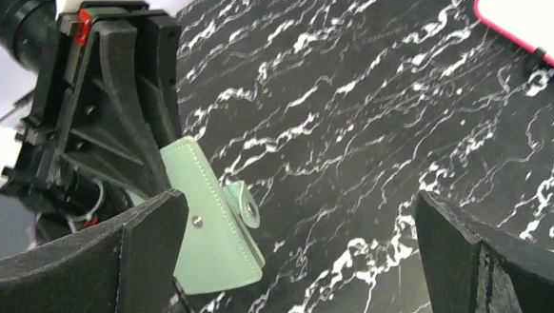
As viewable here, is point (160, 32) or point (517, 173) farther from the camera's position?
point (517, 173)

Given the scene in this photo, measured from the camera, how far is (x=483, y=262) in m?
0.084

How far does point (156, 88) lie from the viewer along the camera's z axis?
279 millimetres

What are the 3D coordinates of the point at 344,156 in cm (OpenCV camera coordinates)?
(9.1, 0.0, 54.6)

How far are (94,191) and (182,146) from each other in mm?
410

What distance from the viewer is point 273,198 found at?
0.553m

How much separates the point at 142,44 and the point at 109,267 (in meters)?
0.206

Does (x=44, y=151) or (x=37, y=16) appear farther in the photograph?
(x=44, y=151)

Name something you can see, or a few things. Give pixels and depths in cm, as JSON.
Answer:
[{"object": "card holder", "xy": [207, 226], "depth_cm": 27.7}]

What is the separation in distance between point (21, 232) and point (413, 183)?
1.940 feet

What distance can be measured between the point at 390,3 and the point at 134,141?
51.7 centimetres

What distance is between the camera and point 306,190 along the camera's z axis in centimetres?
54.2

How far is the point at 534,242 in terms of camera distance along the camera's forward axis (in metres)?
0.421

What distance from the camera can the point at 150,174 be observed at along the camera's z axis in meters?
0.275

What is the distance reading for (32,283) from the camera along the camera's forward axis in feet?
0.238

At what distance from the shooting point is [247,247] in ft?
0.899

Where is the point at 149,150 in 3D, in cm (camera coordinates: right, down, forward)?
(-7.9, -0.4, 26.9)

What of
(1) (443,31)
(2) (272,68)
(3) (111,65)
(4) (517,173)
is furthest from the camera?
(2) (272,68)
